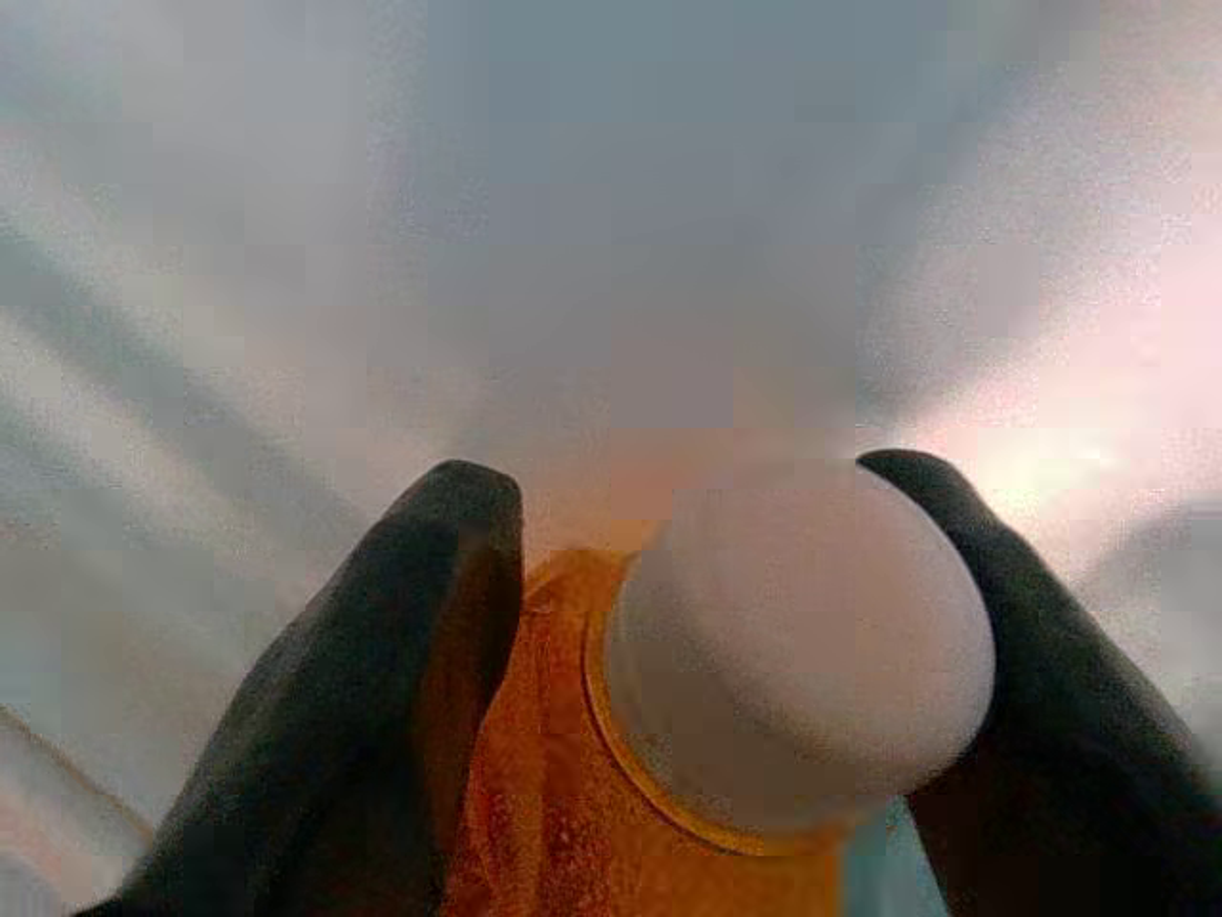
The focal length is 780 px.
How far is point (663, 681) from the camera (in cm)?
6.4
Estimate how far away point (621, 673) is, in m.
0.069
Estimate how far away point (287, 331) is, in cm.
11.4
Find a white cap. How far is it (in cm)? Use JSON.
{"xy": [802, 640], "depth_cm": 6.0}
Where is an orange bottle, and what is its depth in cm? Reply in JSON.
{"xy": [571, 841], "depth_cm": 7.4}
